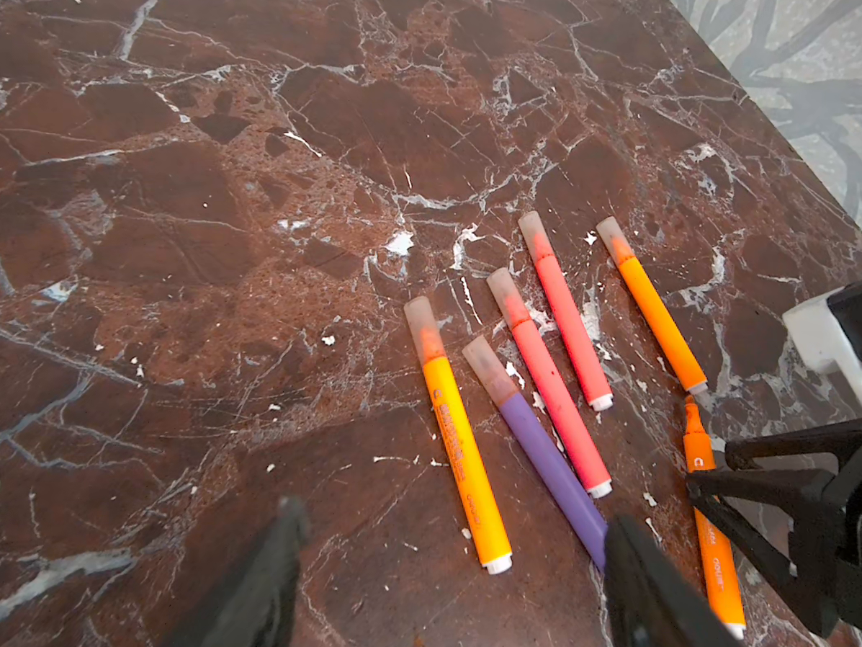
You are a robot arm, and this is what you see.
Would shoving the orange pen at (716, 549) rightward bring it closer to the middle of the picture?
No.
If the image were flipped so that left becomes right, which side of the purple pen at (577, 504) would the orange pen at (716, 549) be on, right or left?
Left.
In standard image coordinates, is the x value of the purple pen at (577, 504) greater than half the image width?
Yes.
